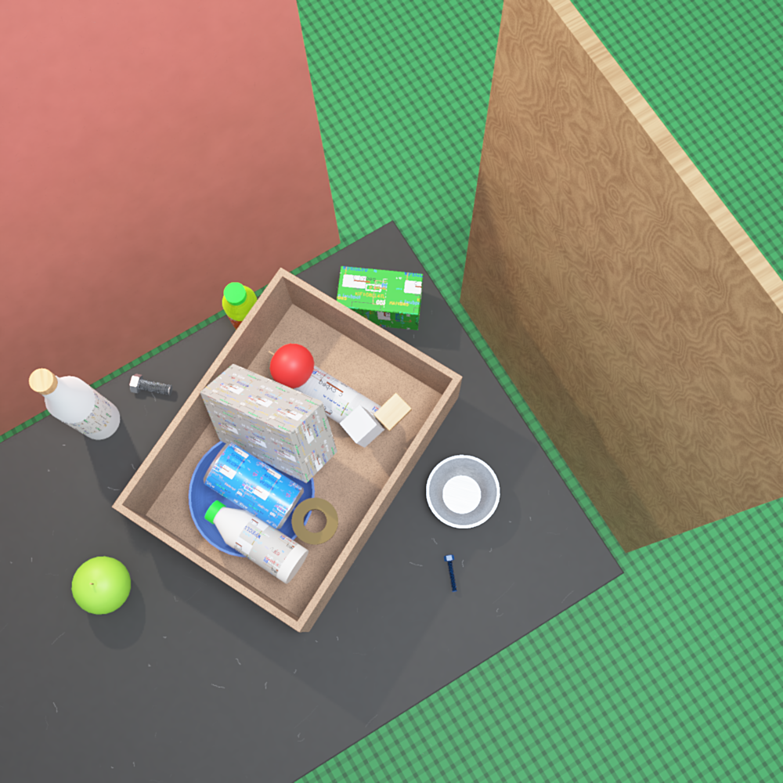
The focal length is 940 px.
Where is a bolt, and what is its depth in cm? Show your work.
Position in the image: (148, 385)
Edges: (130, 382), (171, 385)
Size in the image = sqrt((171 - 130)^2 + (385 - 382)^2) = 41 px
Actual size ≈ 6.0 cm
Depth = focal length * actual size / size in the image = 940 * 6.0 / 41 = 137.6 cm
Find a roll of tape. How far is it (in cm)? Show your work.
Position in the image: (303, 512)
Edges: (315, 498), (315, 544)
Size in the image = 544 - 498 = 46 px
Actual size ≈ 6.2 cm
Depth = focal length * actual size / size in the image = 940 * 6.2 / 46 = 126.7 cm
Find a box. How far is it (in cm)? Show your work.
Position in the image: (382, 296)
Edges: (337, 293), (420, 302)
Size in the image = sqrt((420 - 337)^2 + (302 - 293)^2) = 83 px
Actual size ≈ 12.2 cm
Depth = focal length * actual size / size in the image = 940 * 12.2 / 83 = 138.2 cm
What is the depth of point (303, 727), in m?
1.295
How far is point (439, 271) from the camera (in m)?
2.146
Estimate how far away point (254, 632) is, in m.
1.327
